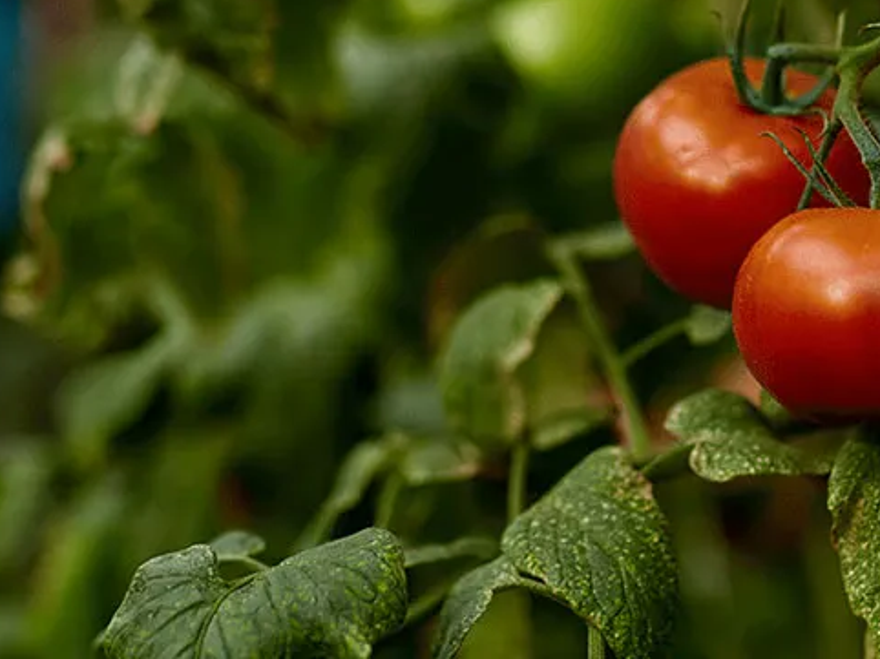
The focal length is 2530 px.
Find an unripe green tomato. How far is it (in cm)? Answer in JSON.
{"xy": [585, 39], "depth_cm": 97.5}
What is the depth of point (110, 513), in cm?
99.0
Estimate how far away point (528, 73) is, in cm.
99.1
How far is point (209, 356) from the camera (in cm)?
96.9
